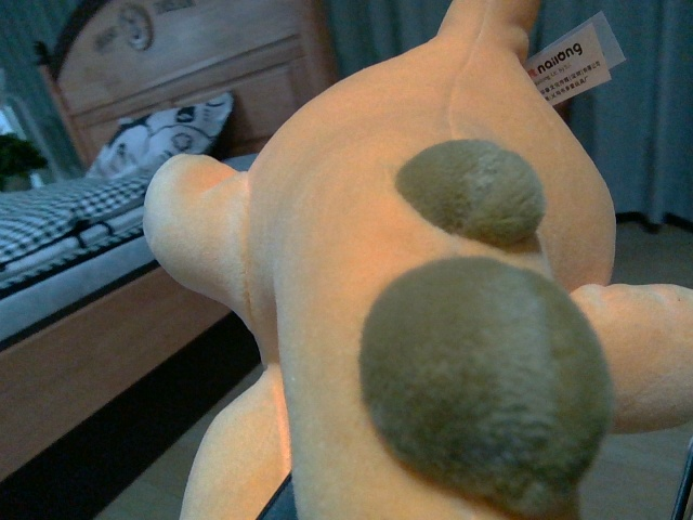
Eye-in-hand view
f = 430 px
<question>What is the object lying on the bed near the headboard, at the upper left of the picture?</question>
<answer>A patterned pillow</answer>
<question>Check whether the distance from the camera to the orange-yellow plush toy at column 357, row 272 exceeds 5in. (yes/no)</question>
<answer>No.</answer>
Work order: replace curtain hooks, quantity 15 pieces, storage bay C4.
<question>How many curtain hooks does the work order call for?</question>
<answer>15 pieces</answer>
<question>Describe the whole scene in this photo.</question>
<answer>A large orange-yellow plush toy with greenish-brown patches and a white tag fills much of the view. Behind it on the left is a wooden bed with checked bedding, and blue-green curtains hang at the back of the room.</answer>
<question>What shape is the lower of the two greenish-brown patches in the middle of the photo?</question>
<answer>Roughly round</answer>
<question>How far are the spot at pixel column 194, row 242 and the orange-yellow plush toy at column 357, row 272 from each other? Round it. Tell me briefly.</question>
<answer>Just about 3in.</answer>
